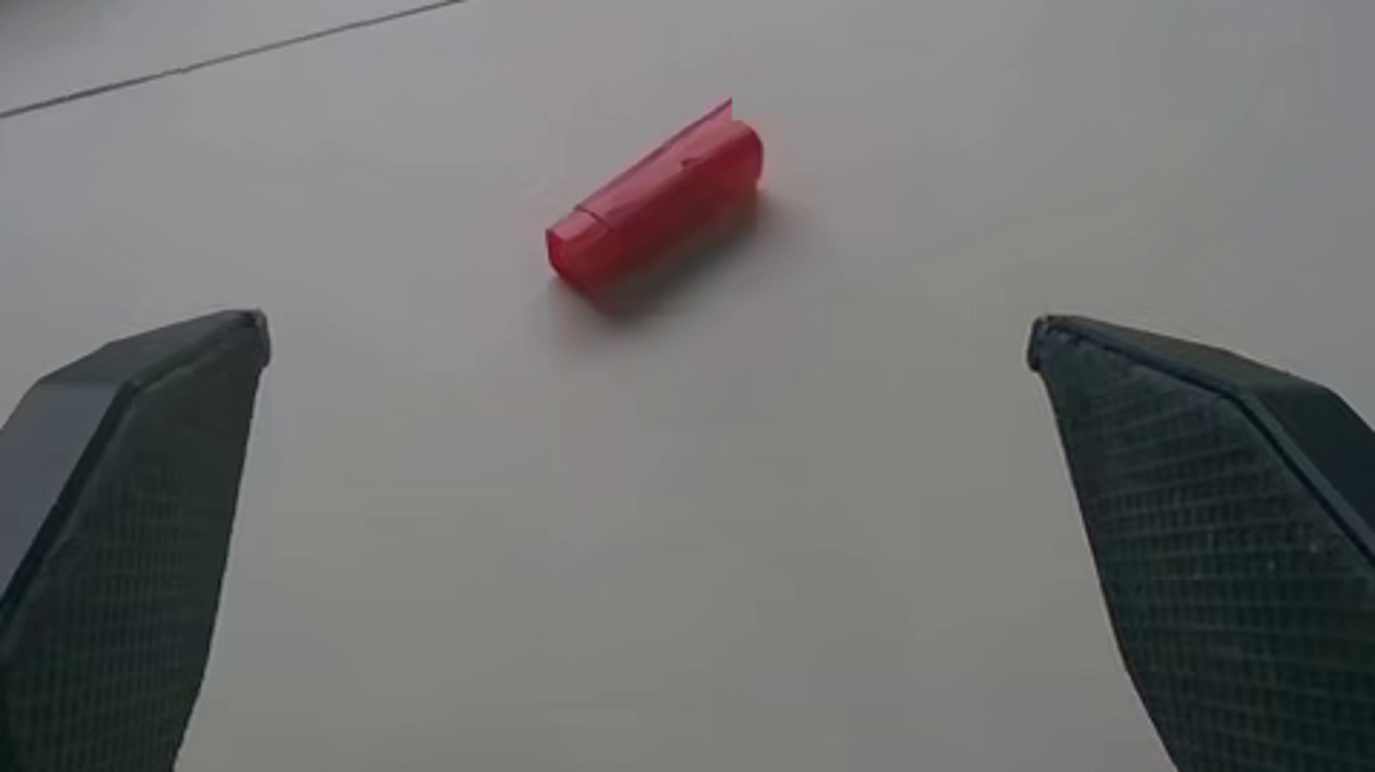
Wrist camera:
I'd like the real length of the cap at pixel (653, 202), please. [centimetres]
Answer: roughly 3.7 centimeters
